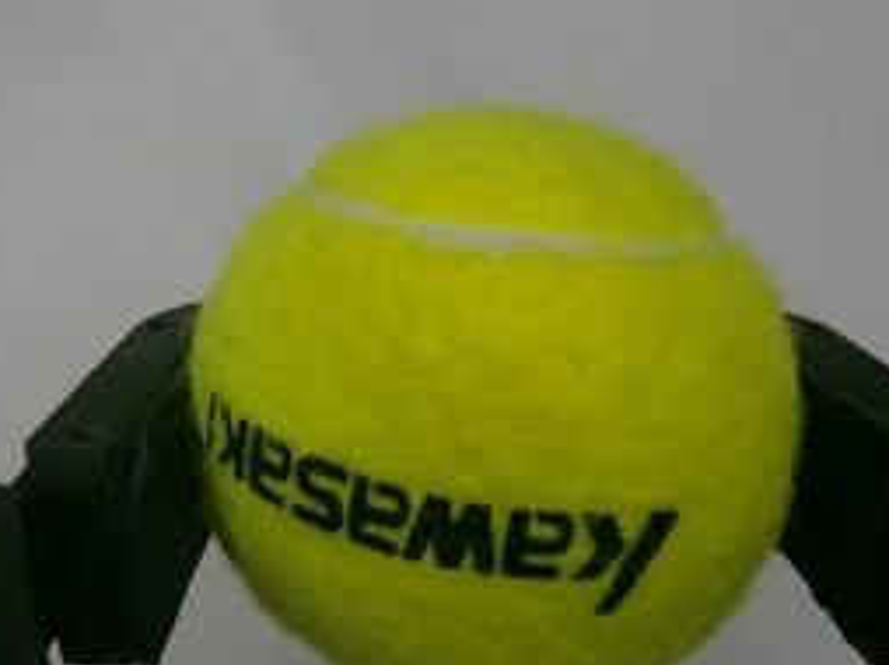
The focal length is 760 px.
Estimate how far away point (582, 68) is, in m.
0.25
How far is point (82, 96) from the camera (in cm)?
23.9
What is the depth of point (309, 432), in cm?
6.7
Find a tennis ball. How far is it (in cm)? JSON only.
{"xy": [498, 390], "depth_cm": 6.2}
